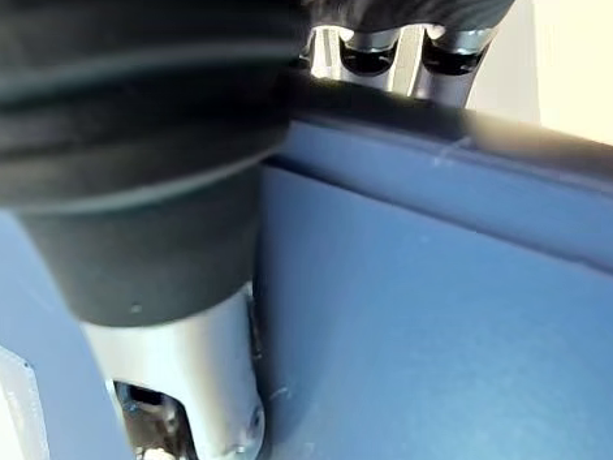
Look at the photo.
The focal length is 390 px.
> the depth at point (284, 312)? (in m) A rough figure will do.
Roughly 0.08 m.
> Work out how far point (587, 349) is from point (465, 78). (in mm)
Somewhere around 85 mm.
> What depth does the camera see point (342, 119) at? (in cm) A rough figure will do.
7 cm from the camera.
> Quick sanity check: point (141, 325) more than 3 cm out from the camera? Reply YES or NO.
YES
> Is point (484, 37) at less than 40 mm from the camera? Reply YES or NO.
NO
